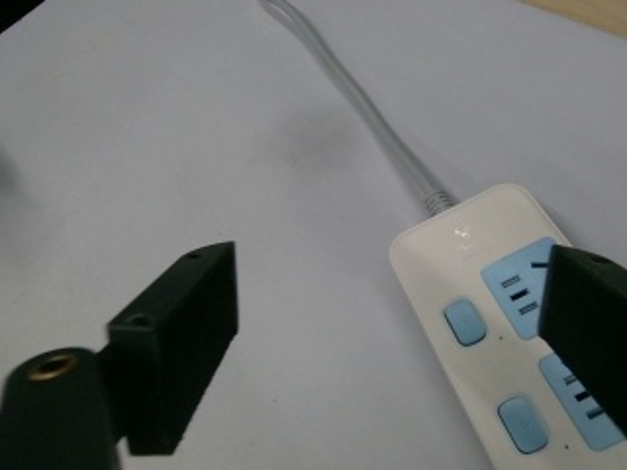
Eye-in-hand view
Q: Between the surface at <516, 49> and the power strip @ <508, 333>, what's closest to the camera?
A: The power strip @ <508, 333>
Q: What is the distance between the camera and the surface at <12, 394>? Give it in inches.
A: 2.3 inches
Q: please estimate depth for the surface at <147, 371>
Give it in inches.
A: 2.7 inches
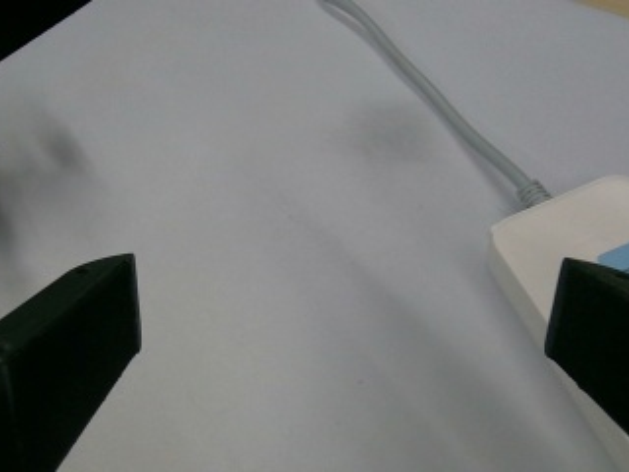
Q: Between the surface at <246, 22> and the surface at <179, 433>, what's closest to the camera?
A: The surface at <179, 433>
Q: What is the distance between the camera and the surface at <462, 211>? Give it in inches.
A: 9.4 inches
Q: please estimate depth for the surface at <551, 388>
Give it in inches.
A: 7.4 inches
